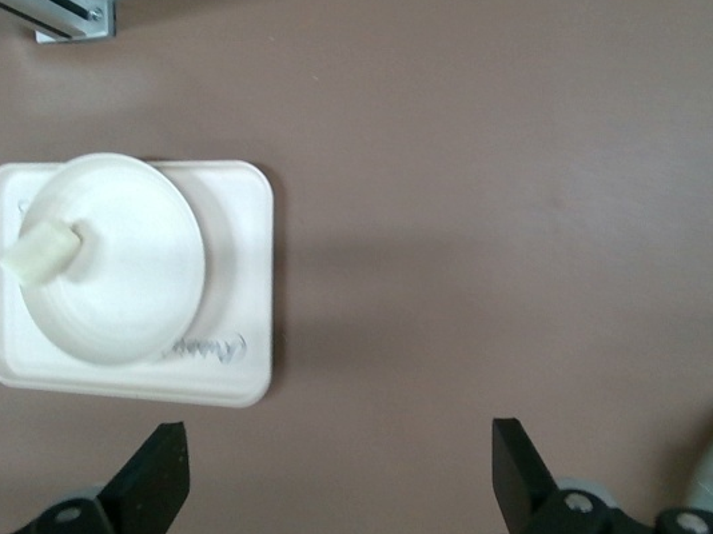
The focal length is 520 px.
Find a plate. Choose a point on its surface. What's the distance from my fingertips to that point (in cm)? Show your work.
Where the fingertips would meet: at (340, 429), depth ≈ 16.4 cm
Plate: at (126, 298), depth ≈ 49.5 cm
Ahead = object depth - fingertip depth = 49.5 - 16.4 = 33.1 cm
Right of the fingertips ≈ -22.8 cm
Down from the fingertips ≈ -0.5 cm
Straight-line distance = √(ahead² + right² + down²) = √(33.1² + (-22.8)² + (-0.5)²) = 40.2 cm
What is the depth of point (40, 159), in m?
0.515
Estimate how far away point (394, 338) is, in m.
0.450
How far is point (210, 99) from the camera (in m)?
0.478
